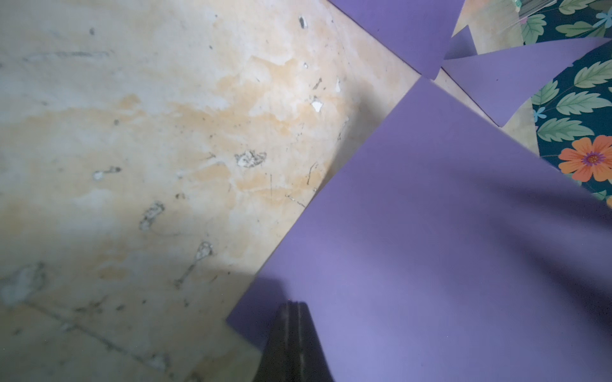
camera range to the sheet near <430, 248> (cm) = 11
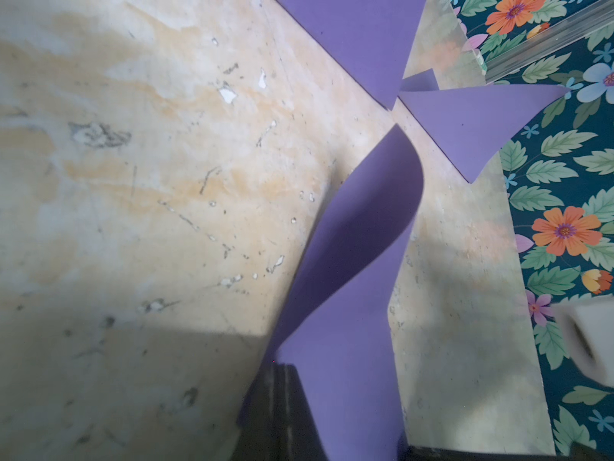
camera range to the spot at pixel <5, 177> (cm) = 5
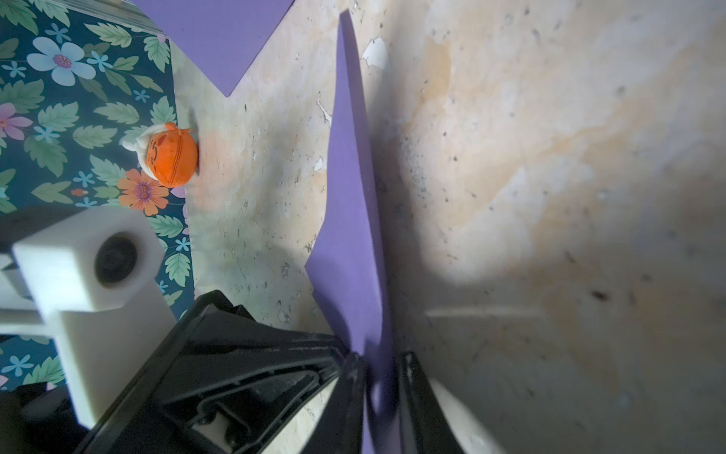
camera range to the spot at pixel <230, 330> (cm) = 13
